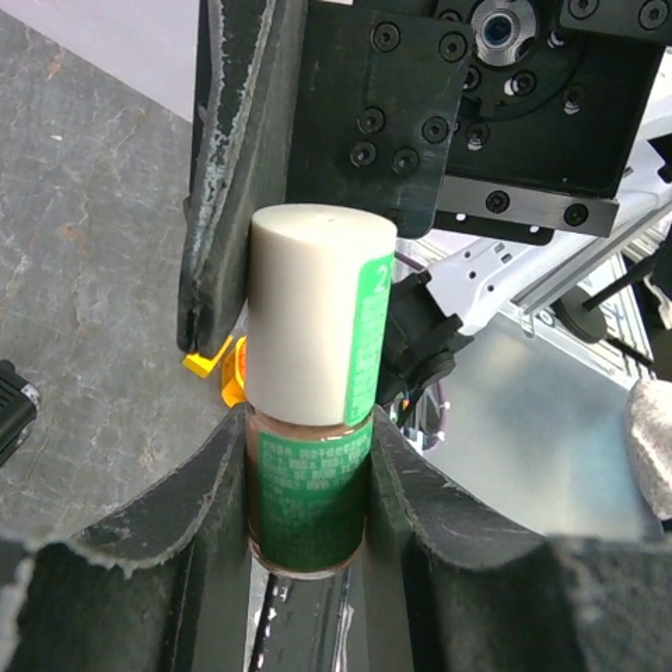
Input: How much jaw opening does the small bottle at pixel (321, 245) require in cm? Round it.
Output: About 2 cm
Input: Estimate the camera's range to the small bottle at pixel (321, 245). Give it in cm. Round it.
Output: About 9 cm
